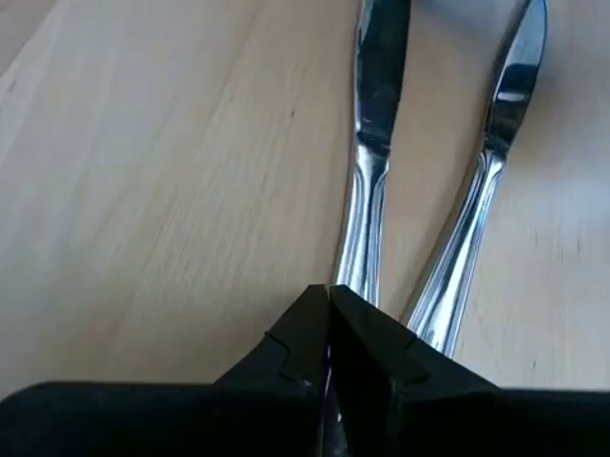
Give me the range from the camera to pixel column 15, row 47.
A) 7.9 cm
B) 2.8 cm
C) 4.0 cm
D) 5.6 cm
A

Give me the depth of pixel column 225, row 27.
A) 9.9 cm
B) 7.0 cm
A

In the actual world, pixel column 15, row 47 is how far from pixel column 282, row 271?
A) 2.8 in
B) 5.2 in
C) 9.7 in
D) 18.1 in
A

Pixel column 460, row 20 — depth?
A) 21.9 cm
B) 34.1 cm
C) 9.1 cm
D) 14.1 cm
D

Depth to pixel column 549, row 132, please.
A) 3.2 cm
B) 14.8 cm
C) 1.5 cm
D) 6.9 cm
B

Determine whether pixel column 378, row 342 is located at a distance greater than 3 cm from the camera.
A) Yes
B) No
A

